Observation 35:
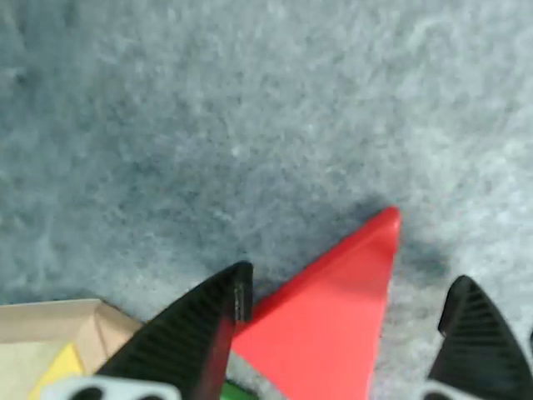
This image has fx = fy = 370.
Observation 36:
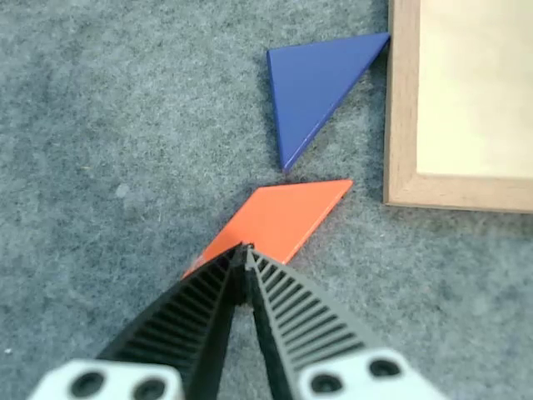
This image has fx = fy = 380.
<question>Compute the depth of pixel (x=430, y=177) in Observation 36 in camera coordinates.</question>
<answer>0.13m</answer>
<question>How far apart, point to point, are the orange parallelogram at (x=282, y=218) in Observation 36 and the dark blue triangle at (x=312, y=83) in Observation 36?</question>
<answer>0.05m</answer>
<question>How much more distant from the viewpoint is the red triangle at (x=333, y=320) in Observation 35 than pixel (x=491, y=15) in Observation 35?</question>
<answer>0.03m</answer>
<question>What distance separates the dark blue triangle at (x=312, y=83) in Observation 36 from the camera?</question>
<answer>0.14m</answer>
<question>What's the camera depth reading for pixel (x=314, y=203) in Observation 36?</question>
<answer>0.13m</answer>
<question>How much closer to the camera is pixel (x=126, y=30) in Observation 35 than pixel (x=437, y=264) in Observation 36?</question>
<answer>0.04m</answer>
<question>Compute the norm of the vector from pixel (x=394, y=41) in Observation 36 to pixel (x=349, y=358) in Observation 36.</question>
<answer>0.11m</answer>
